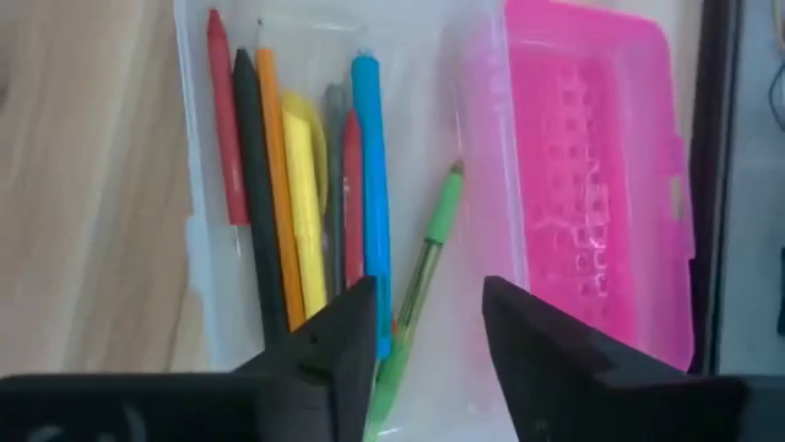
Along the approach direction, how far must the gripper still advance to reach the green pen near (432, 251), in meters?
About 0.078 m.

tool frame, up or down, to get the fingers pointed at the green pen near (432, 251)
Down.

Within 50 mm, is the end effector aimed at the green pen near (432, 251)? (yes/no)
Yes.

